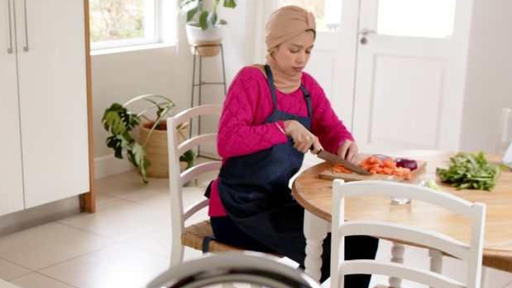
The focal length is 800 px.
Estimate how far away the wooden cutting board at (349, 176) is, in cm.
266.6
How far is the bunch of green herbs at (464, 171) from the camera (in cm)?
260.5
